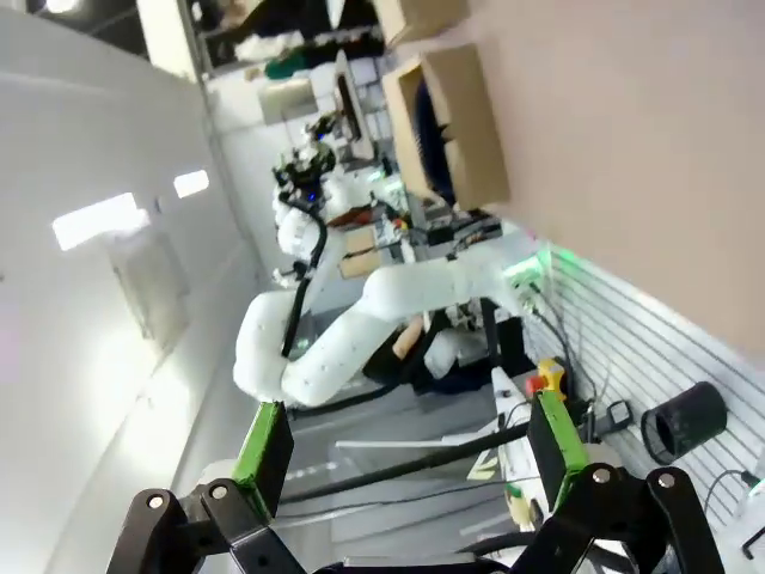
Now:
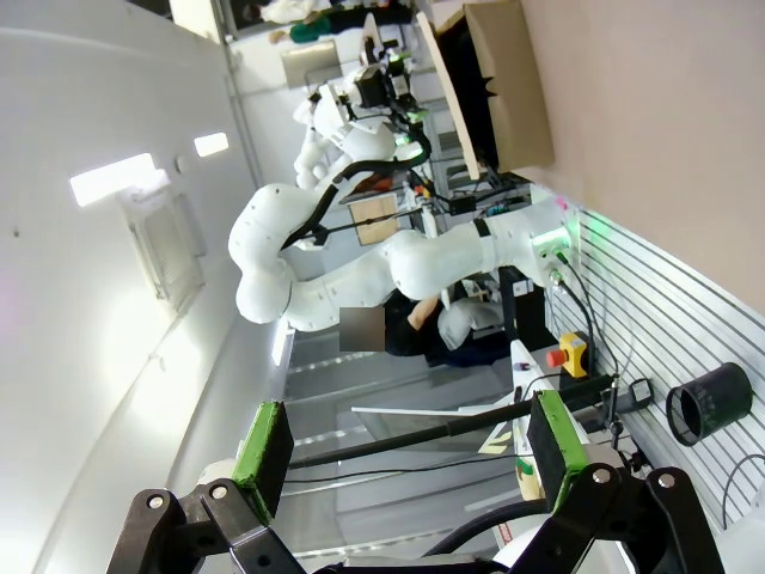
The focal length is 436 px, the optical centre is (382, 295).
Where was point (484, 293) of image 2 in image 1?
[469, 319]
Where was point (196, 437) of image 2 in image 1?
[187, 475]
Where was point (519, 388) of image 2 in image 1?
[502, 414]
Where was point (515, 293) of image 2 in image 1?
[497, 319]
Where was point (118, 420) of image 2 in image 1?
[109, 460]
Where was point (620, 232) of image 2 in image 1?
[590, 260]
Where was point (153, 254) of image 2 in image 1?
[137, 294]
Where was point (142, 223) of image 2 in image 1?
[125, 263]
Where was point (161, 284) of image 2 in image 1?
[147, 323]
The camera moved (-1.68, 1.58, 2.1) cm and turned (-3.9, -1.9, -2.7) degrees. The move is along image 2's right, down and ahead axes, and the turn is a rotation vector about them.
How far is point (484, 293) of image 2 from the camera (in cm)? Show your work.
Match in image 1: (469, 319)
Lens distortion: small
Without the rotation = (469, 319) rotated by (3.9, 1.9, 2.7) degrees = (483, 294)
Disparity in x = 483 - 484 = -1 px, too small to triangulate
Depth by eye: about 294.9 cm
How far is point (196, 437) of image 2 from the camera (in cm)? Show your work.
Match in image 1: (187, 475)
Lens distortion: too large to triangulate
Depth by eye: about 255.1 cm
